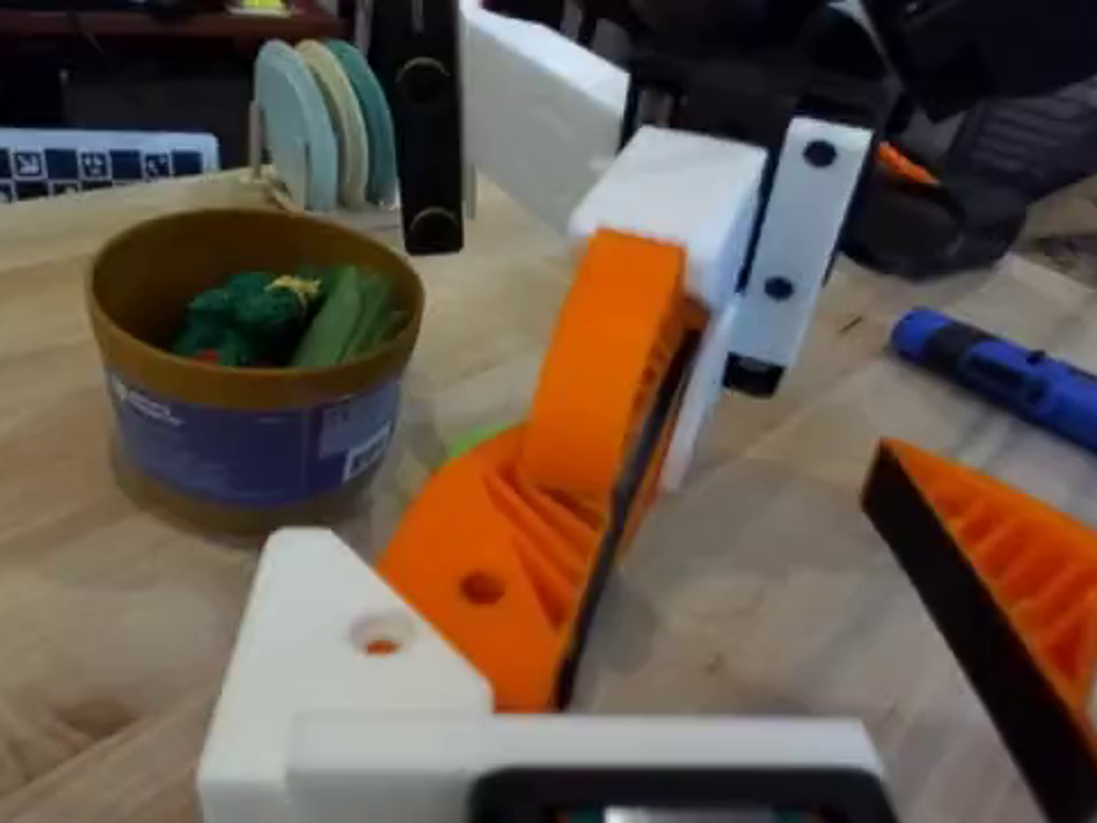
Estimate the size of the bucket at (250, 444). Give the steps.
True size ≈ 11.0 cm
Edge pixels: (106, 370), (401, 370)
Size in the image = 401 - 106 = 295 px
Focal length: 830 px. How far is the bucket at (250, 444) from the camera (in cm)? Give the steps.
Depth = focal length · true size / size in the image = 830 · 11.0 / 295 = 30.9 cm
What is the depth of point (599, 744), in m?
0.126
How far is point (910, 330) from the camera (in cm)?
60.2
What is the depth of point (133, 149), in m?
1.469
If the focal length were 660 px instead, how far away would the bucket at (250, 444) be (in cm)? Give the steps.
Depth = focal length · true size / size in the image = 660 · 11.0 / 295 = 24.6 cm
